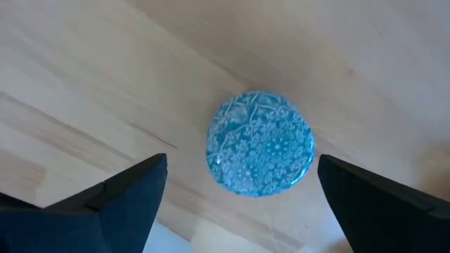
jaw tips to the blue patterned disc at pixel <260, 145> forward along the gripper's pointing direction: 1.2 centimetres
TCP aim correction toward the blue patterned disc at pixel <260, 145>: 0.8 centimetres to the right; 0.5 centimetres up
